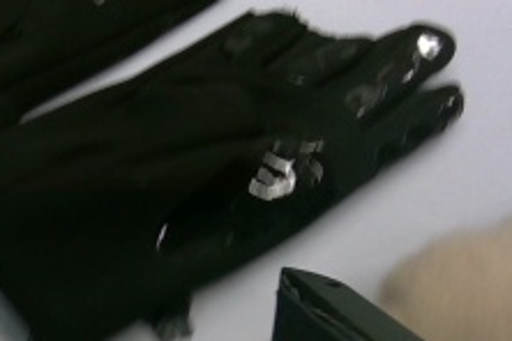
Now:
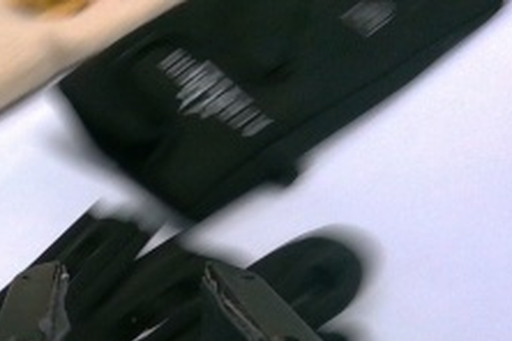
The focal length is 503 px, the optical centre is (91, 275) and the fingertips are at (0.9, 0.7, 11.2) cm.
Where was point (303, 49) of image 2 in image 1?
[33, 12]
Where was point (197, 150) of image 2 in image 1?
out of view
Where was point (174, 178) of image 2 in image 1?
out of view
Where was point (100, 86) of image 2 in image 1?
out of view
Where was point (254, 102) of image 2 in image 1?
out of view
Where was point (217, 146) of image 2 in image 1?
out of view
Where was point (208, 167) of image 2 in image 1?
out of view
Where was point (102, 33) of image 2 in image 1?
out of view
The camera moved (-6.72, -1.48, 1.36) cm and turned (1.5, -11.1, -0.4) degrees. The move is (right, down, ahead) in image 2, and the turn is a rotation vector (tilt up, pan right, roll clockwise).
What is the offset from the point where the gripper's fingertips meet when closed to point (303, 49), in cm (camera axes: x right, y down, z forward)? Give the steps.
In image 1: (33, 12)
Lens distortion: small
Corrected for the turn = (33, 12) rotated by (-1.5, 11.1, 0.4) degrees = (133, 29)
Shift in x = 133 - 303 = -170 px
Pixels from centre = 133 - 91 = 42 px
Depth = (focal length * move right - pixels from centre * move ahead) / shift = (503 * (-6.72) - 42 * 1.36) / (-170) = (-3380.16 - 57.12) / (-170) = -3437.28 / (-170) = 20.2 cm
Right of the camera ≈ 8.6 cm
Down from the camera ≈ -9.2 cm
From the fingertips = (right, down, depth) - fingertips = (8.6, -9.2, 20.2) - (0.9, 0.7, 11.2) = (7.7, -9.9, 9.0) cm
Would the fingertips close on that exact spot? no
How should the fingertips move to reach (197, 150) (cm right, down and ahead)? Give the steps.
In image 1: out of view, so can't triangulate
Depth ≈ 18.4 cm
Right of the camera = (x - centre x) * depth / focal length = (197 - 91) * 18.4 / 503 = 3.9 cm
Down from the camera = (y - centre y) * depth / focal length = (150 - 275) * 18.4 / 503 = -4.6 cm
From the fingertips = (right, down, depth) - fingertips = (3.9, -4.6, 18.4) - (0.9, 0.7, 11.2) = (3.0, -5.3, 7.2) cm
Would the fingertips close on that exact spot? no
